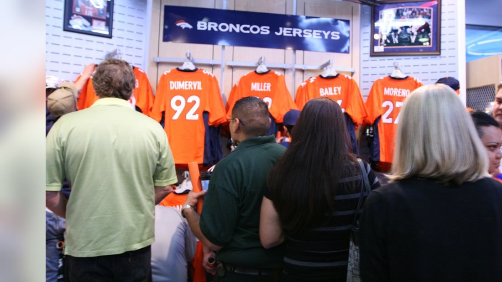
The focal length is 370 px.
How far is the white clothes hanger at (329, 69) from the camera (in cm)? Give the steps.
Edge pixels: (319, 74), (337, 74)
True size: about 23.7 cm
Size in the image = 337 - 319 = 18 px
Distance = focal length * true size / size in the image = 370 * 23.7 / 18 = 487.2 cm
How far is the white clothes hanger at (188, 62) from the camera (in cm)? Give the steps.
Edge pixels: (188, 51), (188, 70)
True size: about 23.5 cm
Size in the image = 70 - 51 = 19 px
Distance = focal length * true size / size in the image = 370 * 23.5 / 19 = 457.6 cm
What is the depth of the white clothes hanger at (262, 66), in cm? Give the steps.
Edge pixels: (262, 56), (262, 73)
True size: about 22.6 cm
Size in the image = 73 - 56 = 17 px
Distance = focal length * true size / size in the image = 370 * 22.6 / 17 = 491.9 cm
